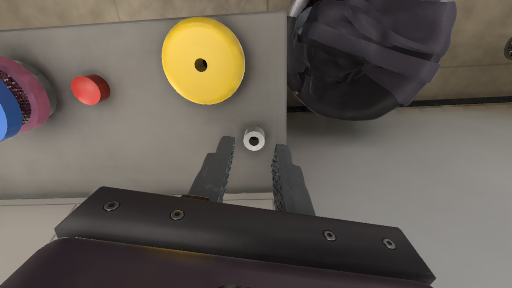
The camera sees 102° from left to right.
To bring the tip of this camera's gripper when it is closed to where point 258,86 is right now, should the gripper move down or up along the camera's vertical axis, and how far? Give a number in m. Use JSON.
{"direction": "up", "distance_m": 0.052}

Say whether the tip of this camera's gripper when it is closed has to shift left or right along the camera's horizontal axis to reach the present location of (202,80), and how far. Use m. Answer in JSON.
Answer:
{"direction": "left", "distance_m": 0.036}

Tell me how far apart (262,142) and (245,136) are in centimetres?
1.5

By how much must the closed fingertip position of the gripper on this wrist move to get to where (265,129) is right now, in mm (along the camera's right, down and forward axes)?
(10, -19, 22)

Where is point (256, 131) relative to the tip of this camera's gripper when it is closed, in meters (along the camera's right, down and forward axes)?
(0.002, -0.016, 0.011)

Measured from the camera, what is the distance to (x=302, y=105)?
0.99 m

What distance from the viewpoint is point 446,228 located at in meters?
0.34

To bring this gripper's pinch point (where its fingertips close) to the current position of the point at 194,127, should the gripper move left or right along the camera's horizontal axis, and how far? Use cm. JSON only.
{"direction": "left", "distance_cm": 5.3}

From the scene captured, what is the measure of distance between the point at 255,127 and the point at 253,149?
0.02 m

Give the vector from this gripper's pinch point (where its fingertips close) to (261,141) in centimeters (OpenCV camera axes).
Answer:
(0.6, -0.8, 1.4)

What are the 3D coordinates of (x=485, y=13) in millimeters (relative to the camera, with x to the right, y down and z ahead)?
(883, -502, 808)

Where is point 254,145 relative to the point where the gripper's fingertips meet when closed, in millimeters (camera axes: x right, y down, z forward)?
(0, -4, 17)

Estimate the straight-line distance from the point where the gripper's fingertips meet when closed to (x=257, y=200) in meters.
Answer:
0.06

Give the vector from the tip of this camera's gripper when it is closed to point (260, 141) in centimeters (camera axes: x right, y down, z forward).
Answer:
(0.5, -0.8, 1.4)

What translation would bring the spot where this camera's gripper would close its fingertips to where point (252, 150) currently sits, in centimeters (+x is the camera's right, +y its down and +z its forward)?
(-0.1, 0.0, 1.8)

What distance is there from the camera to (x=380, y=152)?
578 millimetres

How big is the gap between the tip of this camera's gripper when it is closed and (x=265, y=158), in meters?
0.04

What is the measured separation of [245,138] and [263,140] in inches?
0.60

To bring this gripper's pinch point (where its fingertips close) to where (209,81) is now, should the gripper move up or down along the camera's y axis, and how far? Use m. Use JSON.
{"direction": "up", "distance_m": 0.050}

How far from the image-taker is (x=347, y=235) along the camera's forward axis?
0.07 metres
